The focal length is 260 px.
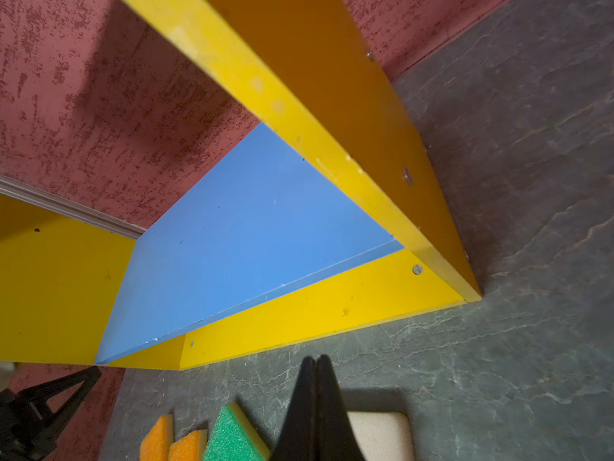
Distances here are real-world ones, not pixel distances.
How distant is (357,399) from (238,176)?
0.820ft

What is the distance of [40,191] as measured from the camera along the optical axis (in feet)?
2.178

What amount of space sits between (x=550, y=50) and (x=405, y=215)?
0.939ft

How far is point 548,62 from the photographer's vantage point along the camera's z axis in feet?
0.808

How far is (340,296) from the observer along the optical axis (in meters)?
0.302

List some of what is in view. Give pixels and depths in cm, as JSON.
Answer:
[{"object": "pale pink sponge", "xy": [380, 435], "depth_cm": 21.0}]

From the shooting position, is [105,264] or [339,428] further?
[105,264]

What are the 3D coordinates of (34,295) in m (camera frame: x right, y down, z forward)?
(-0.388, 0.087, 0.379)

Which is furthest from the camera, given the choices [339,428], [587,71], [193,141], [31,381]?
[31,381]

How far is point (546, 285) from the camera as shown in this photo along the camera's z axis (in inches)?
7.58

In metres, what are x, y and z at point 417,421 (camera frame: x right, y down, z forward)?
(0.093, 0.149, 0.219)

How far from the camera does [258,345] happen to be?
36.9 centimetres

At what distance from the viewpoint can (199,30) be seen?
6.1 cm

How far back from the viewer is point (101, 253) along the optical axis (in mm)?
454

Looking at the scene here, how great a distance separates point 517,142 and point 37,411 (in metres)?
0.629

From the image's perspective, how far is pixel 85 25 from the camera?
1.177 ft

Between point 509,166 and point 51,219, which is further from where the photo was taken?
point 51,219

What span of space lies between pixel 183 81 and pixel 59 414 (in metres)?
0.476
